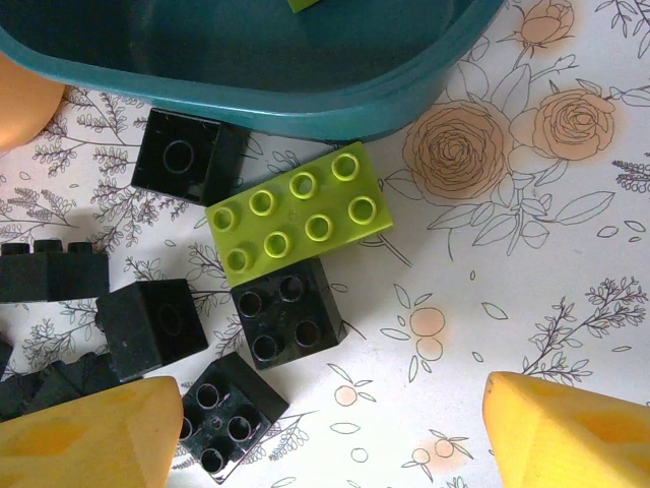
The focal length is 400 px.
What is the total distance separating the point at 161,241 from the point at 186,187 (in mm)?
37

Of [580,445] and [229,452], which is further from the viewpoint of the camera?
[229,452]

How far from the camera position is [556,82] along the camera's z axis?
0.469 feet

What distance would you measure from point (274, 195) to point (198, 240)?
48 millimetres

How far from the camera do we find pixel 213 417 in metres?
0.143

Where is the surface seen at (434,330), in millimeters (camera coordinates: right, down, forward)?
(40, 32, 147)

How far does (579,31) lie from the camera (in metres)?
0.142

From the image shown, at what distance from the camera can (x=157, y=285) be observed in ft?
0.490

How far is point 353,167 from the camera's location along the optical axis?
137mm

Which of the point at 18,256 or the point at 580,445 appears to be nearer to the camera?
the point at 580,445

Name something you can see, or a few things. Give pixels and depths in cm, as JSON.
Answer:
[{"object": "eight-stud lime-green brick", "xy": [300, 208], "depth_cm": 14.0}, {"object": "small black brick", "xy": [229, 417], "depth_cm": 14.2}]

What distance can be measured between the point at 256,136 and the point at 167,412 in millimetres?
114

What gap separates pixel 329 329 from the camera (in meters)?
0.136

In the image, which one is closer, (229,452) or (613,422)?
(613,422)

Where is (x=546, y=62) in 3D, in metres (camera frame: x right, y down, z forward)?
(0.080, -0.067, 0.144)

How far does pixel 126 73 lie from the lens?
10.4 centimetres

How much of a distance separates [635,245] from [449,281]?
63 mm

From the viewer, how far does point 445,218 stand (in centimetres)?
14.9
